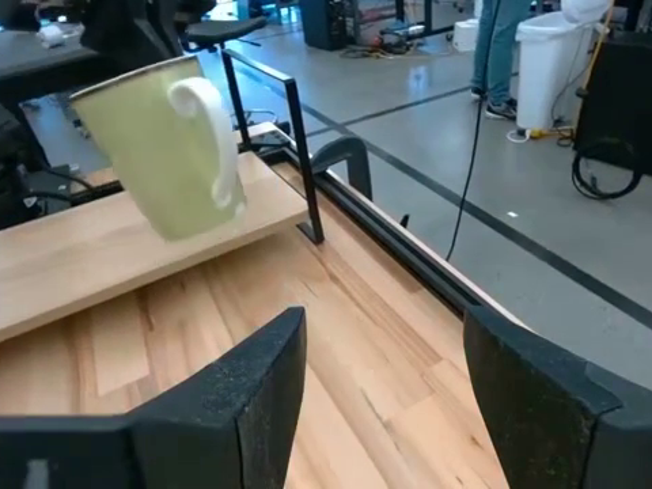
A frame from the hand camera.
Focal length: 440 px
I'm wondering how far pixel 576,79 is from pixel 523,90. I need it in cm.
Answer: Looks like 30cm.
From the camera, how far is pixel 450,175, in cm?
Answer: The depth is 222cm.
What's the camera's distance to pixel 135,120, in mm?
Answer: Approximately 296mm.
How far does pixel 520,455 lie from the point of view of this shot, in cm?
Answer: Roughly 8cm.
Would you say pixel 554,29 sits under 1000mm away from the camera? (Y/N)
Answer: N
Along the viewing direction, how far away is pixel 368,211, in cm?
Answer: Roughly 51cm from the viewpoint.
